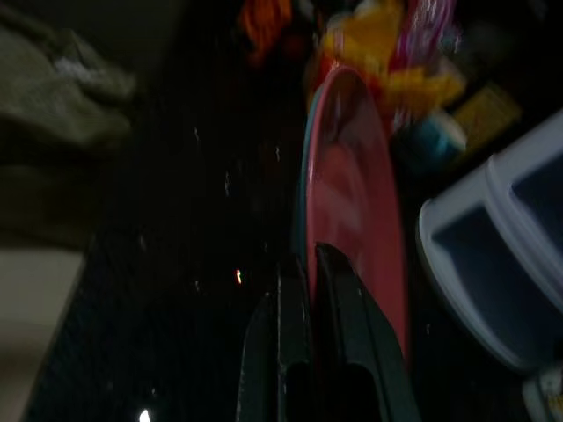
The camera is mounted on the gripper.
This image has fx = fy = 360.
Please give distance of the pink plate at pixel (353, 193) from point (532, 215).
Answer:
250 millimeters.
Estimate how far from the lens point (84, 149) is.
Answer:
769 millimeters.
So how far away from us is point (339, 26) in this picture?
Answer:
422 millimeters.
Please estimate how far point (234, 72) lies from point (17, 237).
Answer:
851 millimeters.
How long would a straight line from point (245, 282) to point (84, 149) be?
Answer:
694 millimeters.
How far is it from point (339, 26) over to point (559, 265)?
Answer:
340 millimeters.
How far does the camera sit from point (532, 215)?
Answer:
348 millimeters.
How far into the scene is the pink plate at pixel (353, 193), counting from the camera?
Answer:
207 millimeters.
